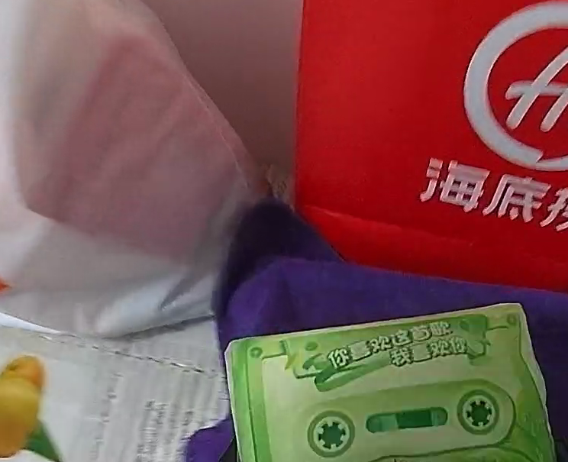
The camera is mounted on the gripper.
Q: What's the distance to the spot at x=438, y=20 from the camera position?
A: 0.166 metres.
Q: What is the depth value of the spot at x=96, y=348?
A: 0.259 metres.
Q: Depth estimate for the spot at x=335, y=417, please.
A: 0.086 metres.
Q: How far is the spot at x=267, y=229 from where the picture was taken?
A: 0.260 metres.
